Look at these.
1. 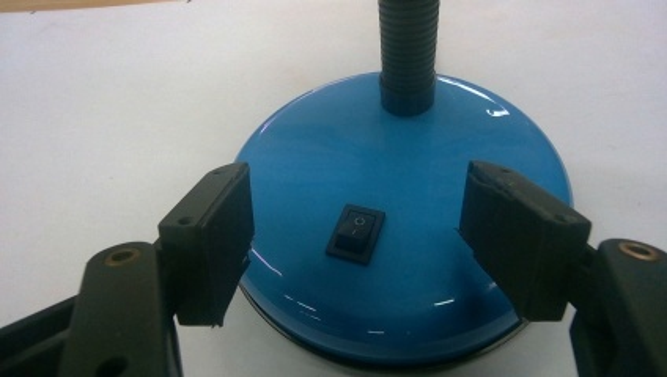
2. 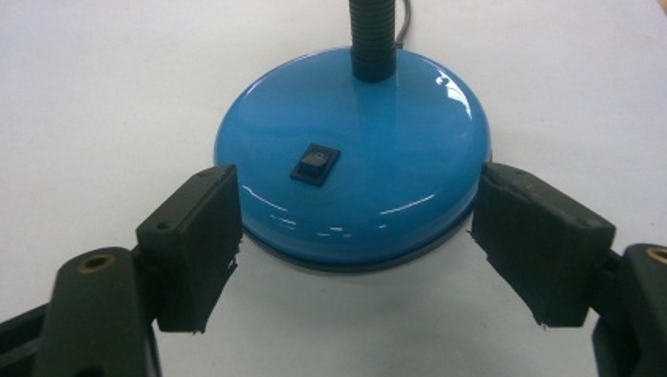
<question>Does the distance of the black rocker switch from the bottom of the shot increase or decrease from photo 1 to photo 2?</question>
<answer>increase</answer>
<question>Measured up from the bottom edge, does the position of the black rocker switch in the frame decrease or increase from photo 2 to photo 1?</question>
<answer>decrease</answer>
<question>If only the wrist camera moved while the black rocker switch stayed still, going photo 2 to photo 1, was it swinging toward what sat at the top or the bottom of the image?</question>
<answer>the top</answer>
